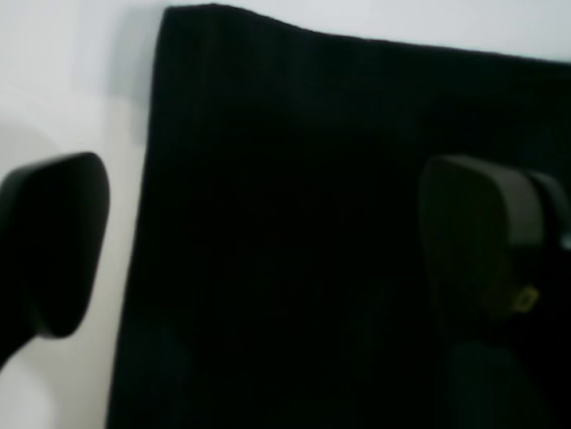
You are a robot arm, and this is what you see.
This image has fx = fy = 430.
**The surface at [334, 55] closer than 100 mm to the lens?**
No

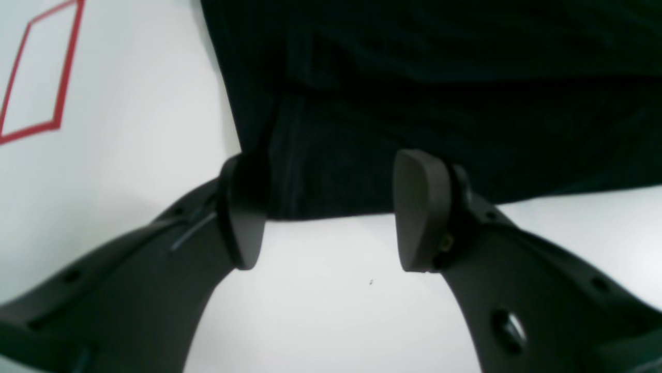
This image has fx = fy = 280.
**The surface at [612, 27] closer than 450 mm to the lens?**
Yes

